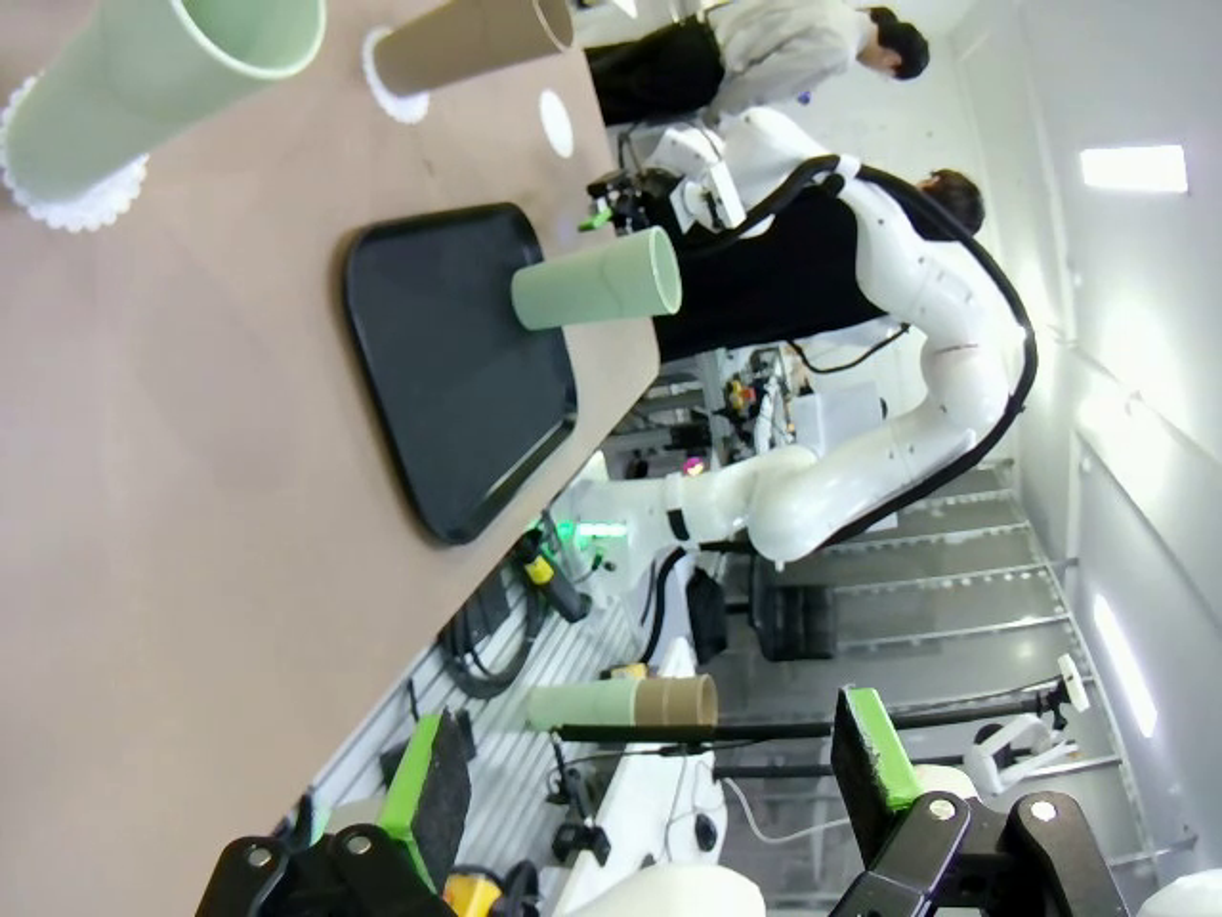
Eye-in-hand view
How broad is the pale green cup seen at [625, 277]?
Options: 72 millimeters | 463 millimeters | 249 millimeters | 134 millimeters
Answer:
72 millimeters
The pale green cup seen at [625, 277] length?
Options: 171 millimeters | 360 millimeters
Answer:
171 millimeters
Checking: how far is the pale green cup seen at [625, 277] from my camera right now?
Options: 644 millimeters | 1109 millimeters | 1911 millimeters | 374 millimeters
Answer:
644 millimeters
